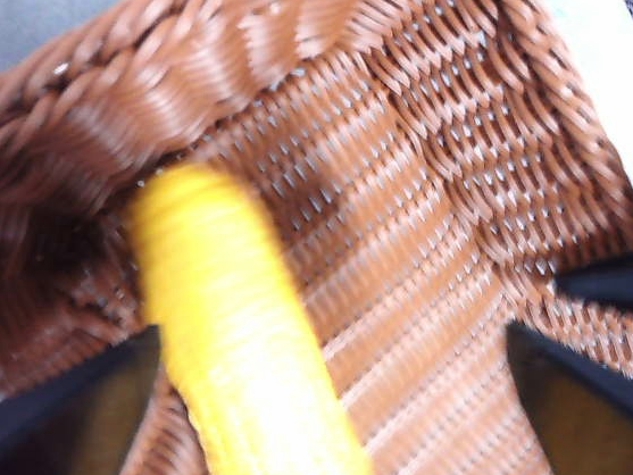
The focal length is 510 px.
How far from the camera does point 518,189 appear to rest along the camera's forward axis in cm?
21.4

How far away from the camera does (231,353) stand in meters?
0.200

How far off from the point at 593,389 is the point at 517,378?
3.1 cm

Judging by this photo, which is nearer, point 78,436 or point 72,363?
point 78,436

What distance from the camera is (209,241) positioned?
0.216 meters

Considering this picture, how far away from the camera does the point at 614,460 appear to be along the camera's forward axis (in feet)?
0.289

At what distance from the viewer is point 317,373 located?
8.39 inches

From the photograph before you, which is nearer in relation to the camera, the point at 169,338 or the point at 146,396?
the point at 146,396

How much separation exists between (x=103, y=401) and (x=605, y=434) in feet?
0.305

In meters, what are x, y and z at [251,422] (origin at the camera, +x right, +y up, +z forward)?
(-0.024, -0.068, 0.193)

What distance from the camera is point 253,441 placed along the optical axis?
19.1 cm

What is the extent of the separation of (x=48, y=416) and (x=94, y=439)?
0.58 inches

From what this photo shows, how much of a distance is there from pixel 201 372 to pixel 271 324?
0.104 feet

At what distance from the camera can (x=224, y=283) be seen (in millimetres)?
211

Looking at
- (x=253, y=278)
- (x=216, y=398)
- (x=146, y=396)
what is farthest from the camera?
(x=253, y=278)

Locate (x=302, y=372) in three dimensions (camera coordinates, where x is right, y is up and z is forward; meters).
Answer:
(-0.005, -0.054, 0.207)

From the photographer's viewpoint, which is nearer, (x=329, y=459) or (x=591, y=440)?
(x=591, y=440)

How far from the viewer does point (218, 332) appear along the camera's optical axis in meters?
0.203

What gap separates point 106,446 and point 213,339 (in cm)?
9.9

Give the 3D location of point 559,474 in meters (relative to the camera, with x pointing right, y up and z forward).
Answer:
(0.051, -0.050, 0.108)

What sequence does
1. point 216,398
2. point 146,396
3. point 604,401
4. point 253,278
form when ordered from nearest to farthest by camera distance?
point 604,401, point 146,396, point 216,398, point 253,278

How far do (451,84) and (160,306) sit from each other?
14.9 cm

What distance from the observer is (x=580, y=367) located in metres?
0.101
